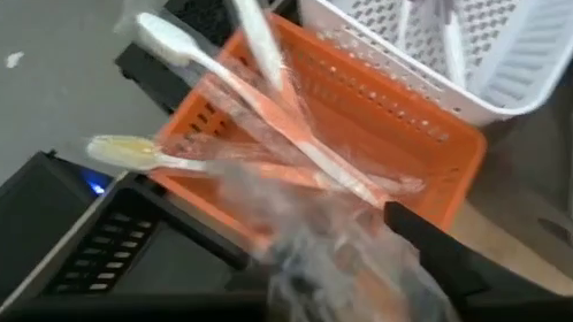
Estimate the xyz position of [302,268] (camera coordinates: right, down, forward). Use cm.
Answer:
(0.3, 1.9, 6.8)

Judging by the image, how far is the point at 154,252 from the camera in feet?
0.775

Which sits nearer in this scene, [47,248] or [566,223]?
[566,223]

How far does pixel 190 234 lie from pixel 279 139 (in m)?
0.074

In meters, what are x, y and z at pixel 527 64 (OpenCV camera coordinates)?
(0.145, -0.058, 0.209)

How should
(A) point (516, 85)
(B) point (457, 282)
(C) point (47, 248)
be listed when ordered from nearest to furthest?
1. (B) point (457, 282)
2. (A) point (516, 85)
3. (C) point (47, 248)

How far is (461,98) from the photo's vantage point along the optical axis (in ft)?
0.570

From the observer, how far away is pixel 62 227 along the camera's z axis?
0.599 meters

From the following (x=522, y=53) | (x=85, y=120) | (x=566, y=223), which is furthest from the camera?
(x=85, y=120)

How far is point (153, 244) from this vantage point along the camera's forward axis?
23.7 centimetres

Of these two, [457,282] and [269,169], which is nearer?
[457,282]

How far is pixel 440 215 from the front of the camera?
0.187m

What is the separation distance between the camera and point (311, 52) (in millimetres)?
211

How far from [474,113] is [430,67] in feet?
0.277

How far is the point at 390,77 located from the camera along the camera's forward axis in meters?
0.197

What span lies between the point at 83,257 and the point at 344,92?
167 millimetres

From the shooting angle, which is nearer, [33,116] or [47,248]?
[47,248]

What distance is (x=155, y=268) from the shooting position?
0.235 m

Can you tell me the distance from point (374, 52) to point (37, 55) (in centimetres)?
130.8

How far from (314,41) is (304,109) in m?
0.038

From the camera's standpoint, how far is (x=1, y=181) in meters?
1.107

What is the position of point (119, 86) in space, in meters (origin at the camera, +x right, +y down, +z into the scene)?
(-0.500, -0.224, 1.159)

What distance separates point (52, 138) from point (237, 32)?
3.703 ft
